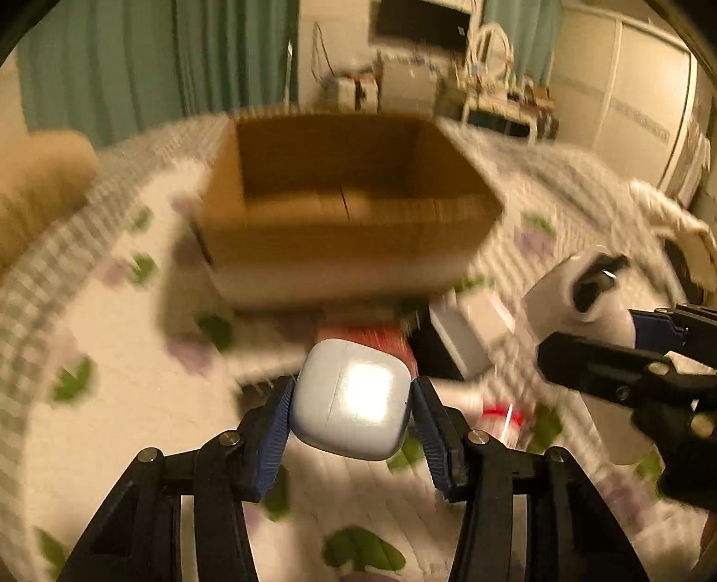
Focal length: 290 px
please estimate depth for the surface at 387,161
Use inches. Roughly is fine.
13 inches, roughly.
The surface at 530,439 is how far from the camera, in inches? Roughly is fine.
6 inches, roughly.
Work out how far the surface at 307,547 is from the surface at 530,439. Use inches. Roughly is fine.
7 inches
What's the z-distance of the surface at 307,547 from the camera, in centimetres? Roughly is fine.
I'd estimate 11 centimetres.
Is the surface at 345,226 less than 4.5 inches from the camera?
no
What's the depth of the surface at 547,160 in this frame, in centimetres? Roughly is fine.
Depth: 35 centimetres.
